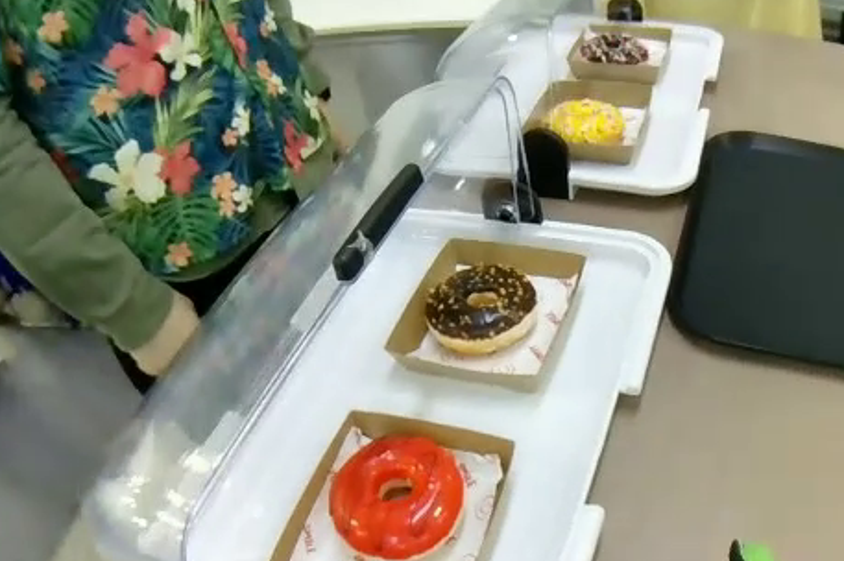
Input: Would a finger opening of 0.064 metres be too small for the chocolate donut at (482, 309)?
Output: yes
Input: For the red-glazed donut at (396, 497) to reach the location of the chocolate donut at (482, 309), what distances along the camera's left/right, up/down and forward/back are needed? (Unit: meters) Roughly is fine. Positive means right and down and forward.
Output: [0.06, -0.13, 0.10]
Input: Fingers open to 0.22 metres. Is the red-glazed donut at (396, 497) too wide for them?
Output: no
